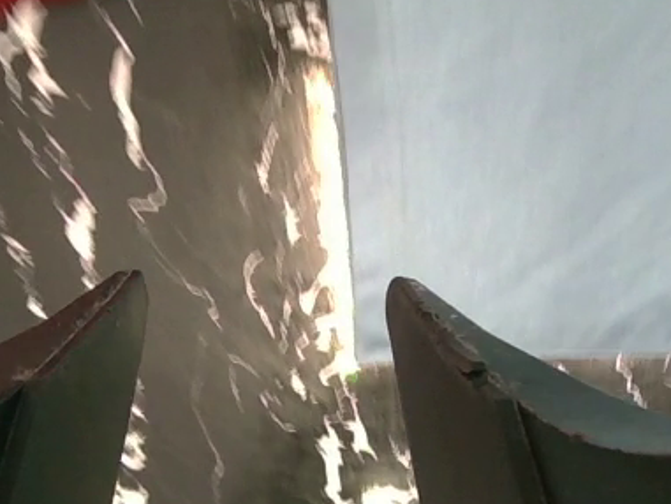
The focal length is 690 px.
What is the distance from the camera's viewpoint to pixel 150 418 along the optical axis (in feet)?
1.153

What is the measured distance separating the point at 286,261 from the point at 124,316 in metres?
0.179

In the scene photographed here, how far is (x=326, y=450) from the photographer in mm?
341

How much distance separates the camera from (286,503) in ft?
1.175

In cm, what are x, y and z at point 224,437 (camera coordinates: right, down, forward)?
(-5.6, 9.3, 34.8)

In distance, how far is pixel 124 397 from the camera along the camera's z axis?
0.130 m

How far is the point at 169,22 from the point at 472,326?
209 millimetres

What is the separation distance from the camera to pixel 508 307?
29.8cm

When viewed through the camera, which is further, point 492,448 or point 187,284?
point 187,284

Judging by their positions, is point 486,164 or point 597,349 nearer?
point 486,164

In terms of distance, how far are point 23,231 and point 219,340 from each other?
108mm

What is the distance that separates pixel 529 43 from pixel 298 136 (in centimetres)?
9.6

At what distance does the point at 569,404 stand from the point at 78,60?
0.859 feet

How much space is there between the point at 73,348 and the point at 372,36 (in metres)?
0.199

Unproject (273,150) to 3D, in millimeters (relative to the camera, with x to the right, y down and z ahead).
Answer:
(-26, -43, 287)

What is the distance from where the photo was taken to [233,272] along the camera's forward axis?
0.312 meters

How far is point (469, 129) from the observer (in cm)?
27.2

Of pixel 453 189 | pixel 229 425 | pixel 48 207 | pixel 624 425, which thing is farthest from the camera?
pixel 229 425

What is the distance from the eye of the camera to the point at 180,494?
367 millimetres

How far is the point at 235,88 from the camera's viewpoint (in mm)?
279

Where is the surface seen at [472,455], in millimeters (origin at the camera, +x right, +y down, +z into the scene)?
(18, 27, 94)

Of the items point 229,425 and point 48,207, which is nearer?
point 48,207

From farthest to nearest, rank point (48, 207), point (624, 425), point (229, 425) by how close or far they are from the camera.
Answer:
point (229, 425)
point (48, 207)
point (624, 425)
